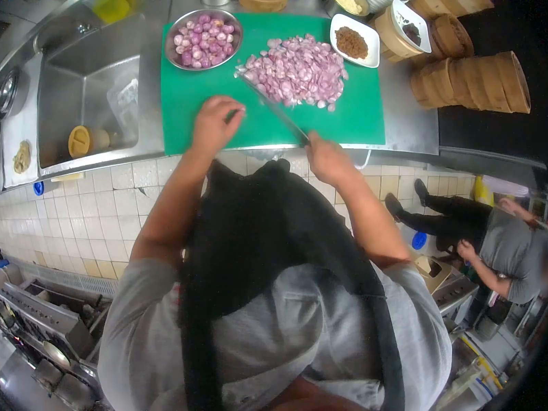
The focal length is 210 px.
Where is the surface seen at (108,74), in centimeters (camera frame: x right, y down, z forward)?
(-72.4, -60.0, 58.3)

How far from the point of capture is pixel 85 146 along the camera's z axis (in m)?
0.55

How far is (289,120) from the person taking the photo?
431 mm

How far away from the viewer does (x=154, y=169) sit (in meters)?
1.24

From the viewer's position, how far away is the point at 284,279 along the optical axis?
0.646 ft

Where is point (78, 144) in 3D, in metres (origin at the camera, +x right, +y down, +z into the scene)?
(-0.770, -0.245, 0.537)

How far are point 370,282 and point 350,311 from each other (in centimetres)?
4.2

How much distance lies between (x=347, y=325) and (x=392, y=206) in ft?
5.61

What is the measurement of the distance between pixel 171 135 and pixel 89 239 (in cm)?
167.2

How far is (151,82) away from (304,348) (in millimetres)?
627

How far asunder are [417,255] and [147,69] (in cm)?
206.7

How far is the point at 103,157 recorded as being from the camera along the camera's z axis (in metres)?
0.45

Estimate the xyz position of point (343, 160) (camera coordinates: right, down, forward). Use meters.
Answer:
(0.138, -0.087, 0.391)

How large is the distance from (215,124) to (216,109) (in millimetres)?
31

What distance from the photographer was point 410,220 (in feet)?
5.49

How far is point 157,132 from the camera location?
0.46 m

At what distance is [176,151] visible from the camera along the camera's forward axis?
0.46m

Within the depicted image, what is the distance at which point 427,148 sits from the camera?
58.6 cm
